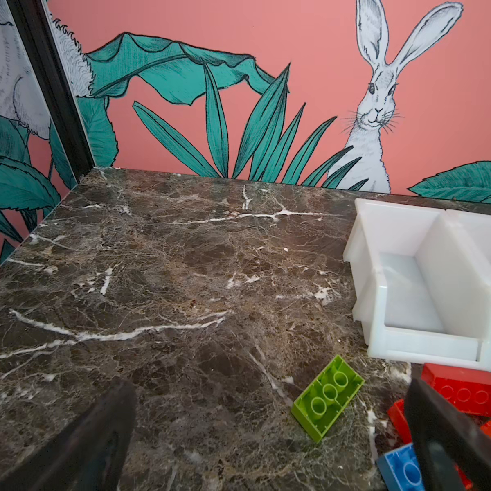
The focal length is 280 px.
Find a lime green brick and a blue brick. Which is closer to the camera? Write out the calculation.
Lime green brick: pixel (322, 401), depth ~ 23.6 cm
Blue brick: pixel (399, 467), depth ~ 21.0 cm
Depths: 21.0 < 23.6
Closer: blue brick
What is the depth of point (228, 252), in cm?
38.6
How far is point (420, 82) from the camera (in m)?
0.459
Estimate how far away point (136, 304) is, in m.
0.315
